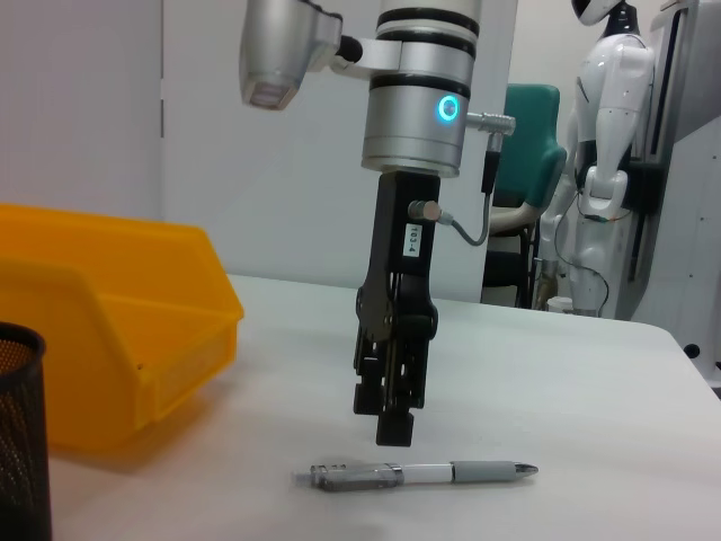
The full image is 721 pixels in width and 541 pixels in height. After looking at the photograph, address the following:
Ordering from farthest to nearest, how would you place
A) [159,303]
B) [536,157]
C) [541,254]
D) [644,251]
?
[541,254] > [644,251] > [536,157] > [159,303]

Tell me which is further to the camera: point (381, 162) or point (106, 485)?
point (106, 485)

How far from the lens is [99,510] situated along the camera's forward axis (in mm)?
367

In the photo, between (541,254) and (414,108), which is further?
(541,254)

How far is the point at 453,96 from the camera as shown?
13.33 inches

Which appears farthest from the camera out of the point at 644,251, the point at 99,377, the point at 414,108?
the point at 644,251

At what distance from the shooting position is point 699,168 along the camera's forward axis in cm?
186.7

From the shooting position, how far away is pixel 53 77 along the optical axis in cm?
62.0

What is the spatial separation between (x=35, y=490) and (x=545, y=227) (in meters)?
2.119

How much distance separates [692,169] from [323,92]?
1443mm

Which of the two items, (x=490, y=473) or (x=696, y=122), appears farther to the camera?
(x=696, y=122)

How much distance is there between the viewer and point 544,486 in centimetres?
41.8

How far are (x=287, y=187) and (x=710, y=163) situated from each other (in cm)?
147.7

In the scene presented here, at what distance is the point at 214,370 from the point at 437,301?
14.85 inches

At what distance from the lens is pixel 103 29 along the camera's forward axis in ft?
2.257

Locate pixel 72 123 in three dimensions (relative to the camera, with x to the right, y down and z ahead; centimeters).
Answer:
(-26.6, -14.2, 65.8)

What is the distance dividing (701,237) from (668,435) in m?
1.608

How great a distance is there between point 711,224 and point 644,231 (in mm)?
167

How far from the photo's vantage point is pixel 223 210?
0.842 metres

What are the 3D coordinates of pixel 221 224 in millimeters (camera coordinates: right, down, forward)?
(-162, -60, 847)

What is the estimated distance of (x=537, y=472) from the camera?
1.423 feet

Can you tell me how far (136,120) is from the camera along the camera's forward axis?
0.773 metres

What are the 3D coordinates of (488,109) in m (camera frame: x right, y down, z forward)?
(0.148, -0.179, 0.756)
